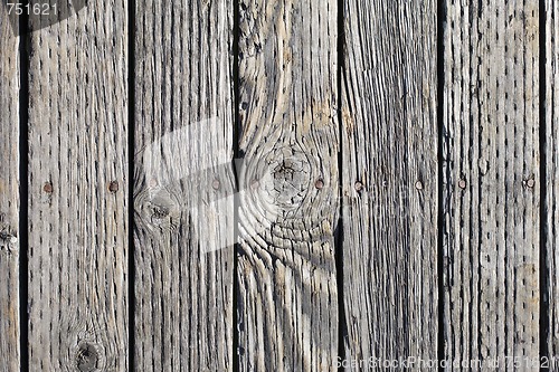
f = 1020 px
Question: From this vantage point, how far off is the knot in wood at pixel <287, 179>? Roughly is fine. Spell it out.
Answer: One hundred forty-three centimetres.

Question: the knot in wood at pixel <287, 179> broader than 20 centimetres
Reply YES or NO.
Answer: NO.

